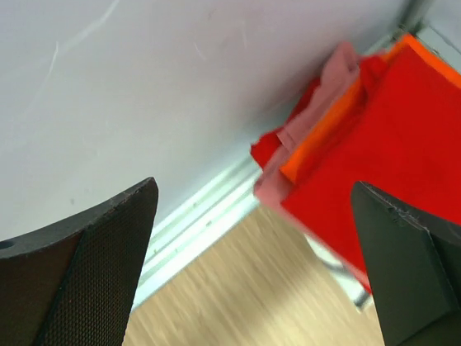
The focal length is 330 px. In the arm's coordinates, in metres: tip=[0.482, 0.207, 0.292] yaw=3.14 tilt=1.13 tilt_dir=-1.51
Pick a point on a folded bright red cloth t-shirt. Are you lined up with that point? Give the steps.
Folded bright red cloth t-shirt: pixel (429, 156)
Where the gripper would land, going straight down: (282, 211)
Offset right in the picture: about 0.136 m
Offset up in the picture: about 0.047 m
Picture right, in the arm's axes = (cos(yaw), sin(yaw)) = (cos(3.14), sin(3.14)) = (-1.000, 0.002)
Picture up, in the arm's axes = (-sin(yaw), cos(yaw)) = (-0.002, -1.000)
Move = offset right * picture right + offset up * picture up = 0.136 * (-1.000, 0.002) + 0.047 * (-0.002, -1.000) = (-0.136, -0.047) m
Goal = tip + move = (0.482, 0.207) + (-0.136, -0.047) = (0.346, 0.160) m
Length of the move = sqrt((-0.136)^2 + (-0.047)^2) = 0.144 m
Lined up (within 0.02 m)? 0.144 >= 0.02, so no
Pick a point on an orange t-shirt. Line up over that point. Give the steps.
Orange t-shirt: pixel (317, 138)
Where the gripper would land, going straight down: (282, 211)
Offset right in the picture: about 0.035 m
Offset up in the picture: about 0.068 m
Picture right, in the arm's axes = (cos(yaw), sin(yaw)) = (cos(3.14), sin(3.14)) = (-1.000, 0.002)
Picture up, in the arm's axes = (-sin(yaw), cos(yaw)) = (-0.002, -1.000)
Move = offset right * picture right + offset up * picture up = 0.035 * (-1.000, 0.002) + 0.068 * (-0.002, -1.000) = (-0.035, -0.068) m
Goal = tip + move = (0.482, 0.207) + (-0.035, -0.068) = (0.447, 0.139) m
Length of the move = sqrt((-0.035)^2 + (-0.068)^2) = 0.076 m
Already lined up (within 0.02 m)? 0.076 >= 0.02, so no
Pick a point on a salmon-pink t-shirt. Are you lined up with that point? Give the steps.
Salmon-pink t-shirt: pixel (317, 107)
Where the gripper would land, going straight down: (282, 211)
Offset right in the picture: about 0.039 m
Offset up in the picture: about 0.113 m
Picture right, in the arm's axes = (cos(yaw), sin(yaw)) = (cos(3.14), sin(3.14)) = (-1.000, 0.002)
Picture up, in the arm's axes = (-sin(yaw), cos(yaw)) = (-0.002, -1.000)
Move = offset right * picture right + offset up * picture up = 0.039 * (-1.000, 0.002) + 0.113 * (-0.002, -1.000) = (-0.039, -0.113) m
Goal = tip + move = (0.482, 0.207) + (-0.039, -0.113) = (0.443, 0.094) m
Length of the move = sqrt((-0.039)^2 + (-0.113)^2) = 0.120 m
Lined up (within 0.02 m)? 0.120 >= 0.02, so no
